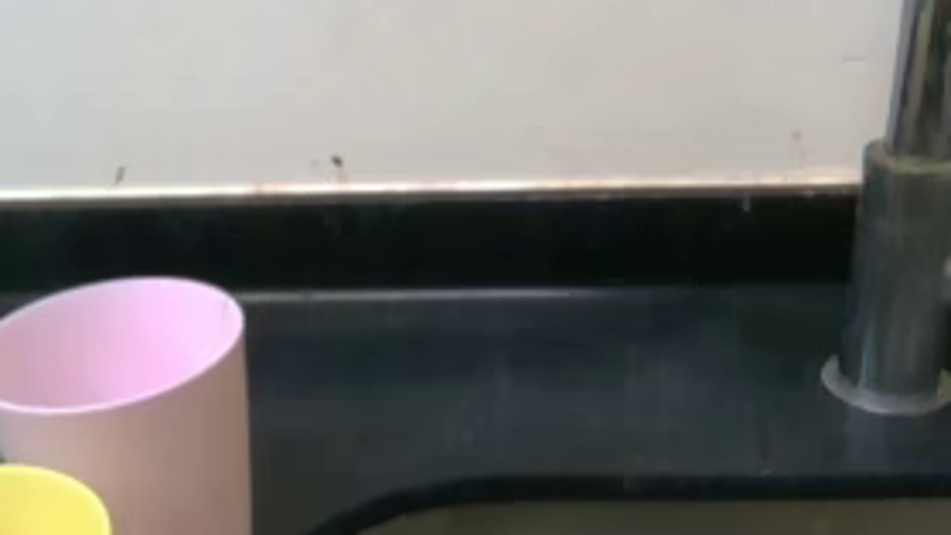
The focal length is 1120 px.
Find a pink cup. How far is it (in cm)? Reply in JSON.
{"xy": [100, 373], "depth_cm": 33.9}
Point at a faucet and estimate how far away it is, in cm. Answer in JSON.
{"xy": [935, 253], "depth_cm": 37.1}
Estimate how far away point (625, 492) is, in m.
0.362
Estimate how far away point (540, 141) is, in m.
0.487
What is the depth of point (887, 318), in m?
0.386
